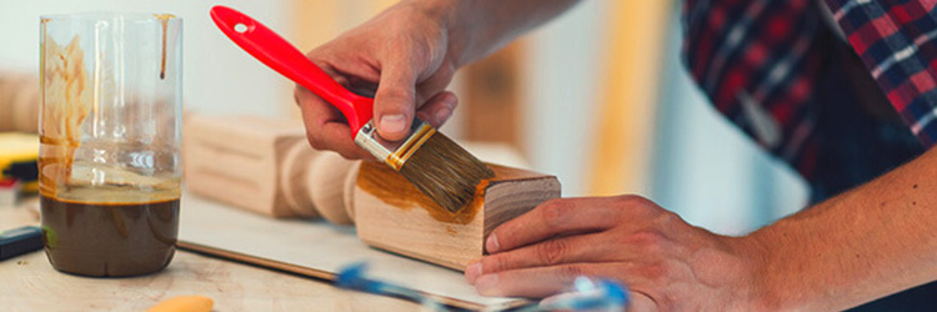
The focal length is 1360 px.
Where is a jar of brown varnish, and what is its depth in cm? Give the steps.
Location: (109, 236)
Opposite edges: (43, 235), (176, 236)
Size in the image = sqrt((176 - 43)^2 + (236 - 235)^2) = 133 px
Real size: about 7.9 cm
Distance from the camera = focal length * real size / size in the image = 1360 * 7.9 / 133 = 80.8 cm
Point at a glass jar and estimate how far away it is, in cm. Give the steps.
Location: (111, 141)
Opposite edges: (109, 273), (111, 14)
Size in the image = sqrt((111 - 109)^2 + (273 - 14)^2) = 259 px
Real size: about 15.4 cm
Distance from the camera = focal length * real size / size in the image = 1360 * 15.4 / 259 = 80.9 cm
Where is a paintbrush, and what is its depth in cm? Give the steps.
Location: (401, 156)
Opposite edges: (211, 9), (474, 194)
Size in the image = sqrt((474 - 211)^2 + (194 - 9)^2) = 322 px
Real size: about 19.9 cm
Distance from the camera = focal length * real size / size in the image = 1360 * 19.9 / 322 = 84.0 cm
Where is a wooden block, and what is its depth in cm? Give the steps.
Location: (434, 222)
Opposite edges: (356, 220), (559, 195)
Size in the image = sqrt((559 - 356)^2 + (220 - 195)^2) = 205 px
Real size: about 12.8 cm
Distance from the camera = focal length * real size / size in the image = 1360 * 12.8 / 205 = 84.9 cm
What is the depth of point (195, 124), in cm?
110.3
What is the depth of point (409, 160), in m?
0.829
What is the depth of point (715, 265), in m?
0.785
